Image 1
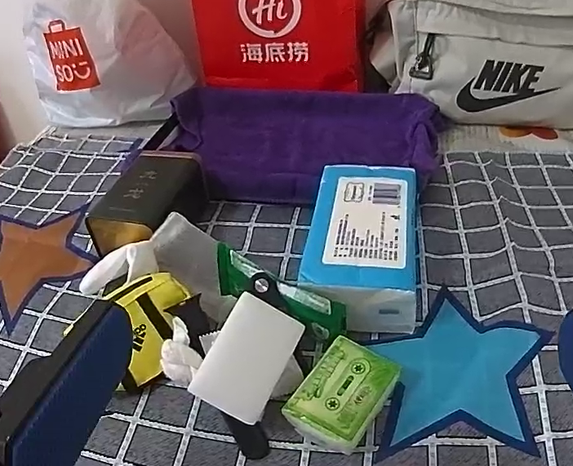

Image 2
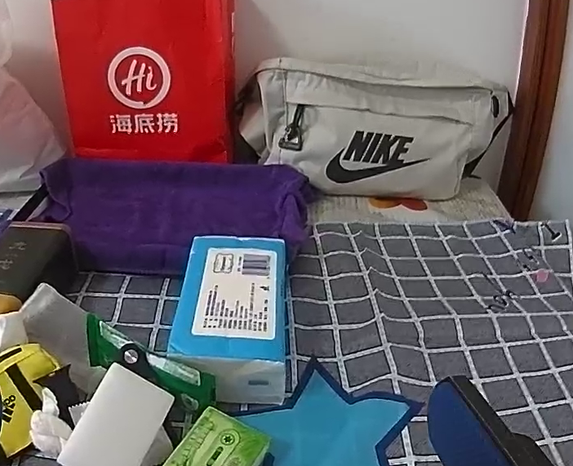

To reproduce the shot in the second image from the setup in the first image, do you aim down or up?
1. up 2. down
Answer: 1. up
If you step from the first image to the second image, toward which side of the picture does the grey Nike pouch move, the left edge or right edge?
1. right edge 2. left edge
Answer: 2. left edge
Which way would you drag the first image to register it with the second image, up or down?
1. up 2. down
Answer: 2. down
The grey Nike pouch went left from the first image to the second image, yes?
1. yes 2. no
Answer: 1. yes
